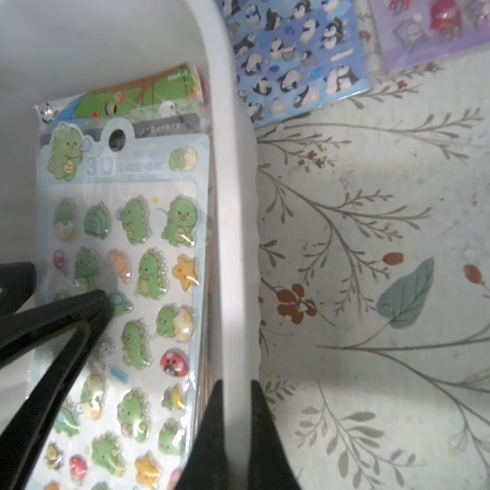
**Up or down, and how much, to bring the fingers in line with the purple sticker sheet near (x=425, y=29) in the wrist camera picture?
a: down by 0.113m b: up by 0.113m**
b

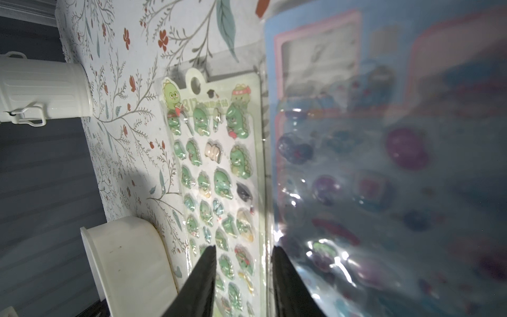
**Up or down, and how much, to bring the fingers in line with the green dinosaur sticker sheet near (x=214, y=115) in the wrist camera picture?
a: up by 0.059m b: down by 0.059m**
a

